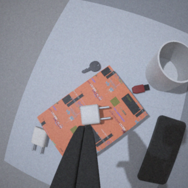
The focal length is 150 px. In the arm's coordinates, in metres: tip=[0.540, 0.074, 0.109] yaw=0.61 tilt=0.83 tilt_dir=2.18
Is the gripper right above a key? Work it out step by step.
Key: at (92, 67)
Going straight down, the gripper lands at: (93, 122)
Gap right in the image ≈ -0.010 m
Gap up in the image ≈ 0.113 m
Image right, in the arm's axes = (cos(yaw), sin(yaw)) = (cos(0.61), sin(0.61)) = (0.820, 0.573)
Image up, in the arm's axes = (-sin(yaw), cos(yaw)) = (-0.573, 0.820)
Move = gap right · image right + gap up · image up = -0.010 · (0.820, 0.573) + 0.113 · (-0.573, 0.820) = (-0.073, 0.087) m
New position = tip + move = (0.540, 0.074) + (-0.073, 0.087) = (0.467, 0.161) m
Distance to move = √((-0.073)² + 0.087²) = 0.114 m
Lined up (within 0.02 m)? 0.114 ≥ 0.02, so no
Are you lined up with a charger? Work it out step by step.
Charger: at (91, 114)
Going straight down, the gripper lands at: (93, 122)
Gap right in the image ≈ -0.004 m
Gap up in the image ≈ 0.014 m
Image right, in the arm's axes = (cos(yaw), sin(yaw)) = (cos(0.61), sin(0.61)) = (0.820, 0.573)
Image up, in the arm's axes = (-sin(yaw), cos(yaw)) = (-0.573, 0.820)
Move = gap right · image right + gap up · image up = -0.004 · (0.820, 0.573) + 0.014 · (-0.573, 0.820) = (-0.011, 0.009) m
New position = tip + move = (0.540, 0.074) + (-0.011, 0.009) = (0.529, 0.083) m
Distance to move = √((-0.011)² + 0.009²) = 0.014 m
Lined up (within 0.02 m)? 0.014 < 0.02, so yes
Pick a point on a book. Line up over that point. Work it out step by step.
Book: at (93, 93)
Going straight down, the gripper lands at: (93, 122)
Gap right in the image ≈ -0.004 m
Gap up in the image ≈ 0.052 m
Image right, in the arm's axes = (cos(yaw), sin(yaw)) = (cos(0.61), sin(0.61)) = (0.820, 0.573)
Image up, in the arm's axes = (-sin(yaw), cos(yaw)) = (-0.573, 0.820)
Move = gap right · image right + gap up · image up = -0.004 · (0.820, 0.573) + 0.052 · (-0.573, 0.820) = (-0.033, 0.040) m
New position = tip + move = (0.540, 0.074) + (-0.033, 0.040) = (0.507, 0.114) m
Distance to move = √((-0.033)² + 0.040²) = 0.052 m
Lined up already (within 0.02 m)? 0.052 ≥ 0.02, so no
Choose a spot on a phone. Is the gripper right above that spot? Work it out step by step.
Phone: at (162, 150)
Going straight down, the gripper lands at: (93, 122)
Gap right in the image ≈ 0.136 m
Gap up in the image ≈ -0.060 m
Image right, in the arm's axes = (cos(yaw), sin(yaw)) = (cos(0.61), sin(0.61)) = (0.820, 0.573)
Image up, in the arm's axes = (-sin(yaw), cos(yaw)) = (-0.573, 0.820)
Move = gap right · image right + gap up · image up = 0.136 · (0.820, 0.573) + (-0.060) · (-0.573, 0.820) = (0.146, 0.029) m
New position = tip + move = (0.540, 0.074) + (0.146, 0.029) = (0.686, 0.103) m
Distance to move = √(0.146² + 0.029²) = 0.149 m
Lined up (within 0.02 m)? 0.149 ≥ 0.02, so no
